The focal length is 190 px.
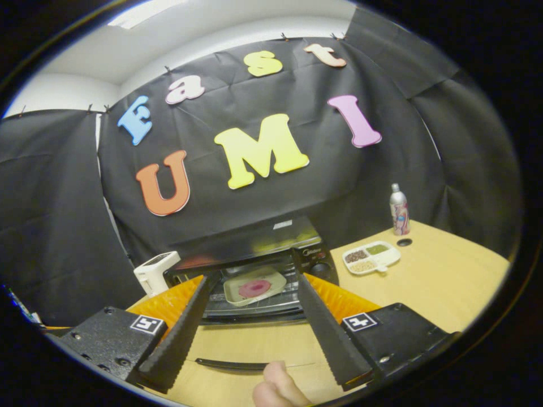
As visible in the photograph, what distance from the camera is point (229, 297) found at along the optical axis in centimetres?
40.8

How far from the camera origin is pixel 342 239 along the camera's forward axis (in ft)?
2.216

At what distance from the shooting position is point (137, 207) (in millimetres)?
715

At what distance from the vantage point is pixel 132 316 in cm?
5.4

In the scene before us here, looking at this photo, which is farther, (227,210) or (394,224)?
(227,210)

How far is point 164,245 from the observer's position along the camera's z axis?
0.735m

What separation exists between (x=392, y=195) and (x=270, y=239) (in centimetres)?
44.7

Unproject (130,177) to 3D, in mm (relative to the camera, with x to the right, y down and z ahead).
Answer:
(-704, -158, 712)

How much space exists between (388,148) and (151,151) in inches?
42.72

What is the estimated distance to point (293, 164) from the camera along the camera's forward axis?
0.679 metres

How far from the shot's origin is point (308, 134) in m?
0.665

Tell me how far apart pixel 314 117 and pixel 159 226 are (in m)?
0.880

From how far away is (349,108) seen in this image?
0.631 m

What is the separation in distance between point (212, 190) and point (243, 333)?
1.936ft

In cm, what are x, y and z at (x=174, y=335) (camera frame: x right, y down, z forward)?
(-4.3, 7.2, 5.5)

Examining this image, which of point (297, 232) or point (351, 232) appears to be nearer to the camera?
point (297, 232)

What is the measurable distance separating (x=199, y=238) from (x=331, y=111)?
0.833 m

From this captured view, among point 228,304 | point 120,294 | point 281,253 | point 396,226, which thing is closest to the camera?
point 281,253

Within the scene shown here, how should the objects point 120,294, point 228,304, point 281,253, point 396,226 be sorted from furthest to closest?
point 120,294
point 396,226
point 228,304
point 281,253

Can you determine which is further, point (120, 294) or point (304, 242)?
point (120, 294)

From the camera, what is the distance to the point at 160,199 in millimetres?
716

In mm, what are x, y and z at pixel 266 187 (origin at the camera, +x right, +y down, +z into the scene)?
(-18, -70, 692)

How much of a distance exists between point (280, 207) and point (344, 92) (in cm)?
66.1
